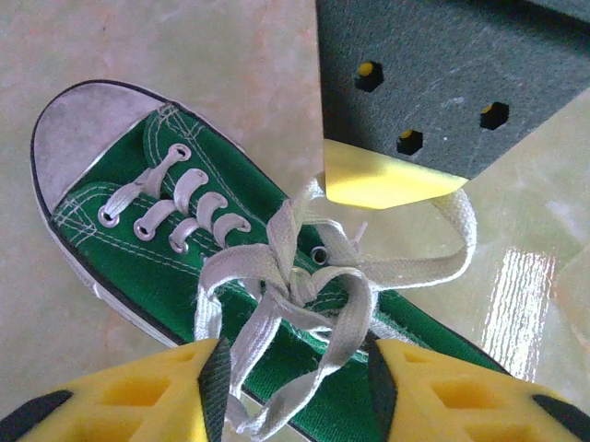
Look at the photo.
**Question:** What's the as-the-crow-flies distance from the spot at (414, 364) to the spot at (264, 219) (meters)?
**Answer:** About 0.087 meters apart.

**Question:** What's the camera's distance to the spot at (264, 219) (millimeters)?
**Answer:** 147 millimeters from the camera.

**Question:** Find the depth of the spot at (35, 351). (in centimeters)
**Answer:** 16.4 centimeters from the camera.

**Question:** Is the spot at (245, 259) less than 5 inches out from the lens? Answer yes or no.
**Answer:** yes

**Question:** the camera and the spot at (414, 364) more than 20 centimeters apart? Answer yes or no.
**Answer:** no

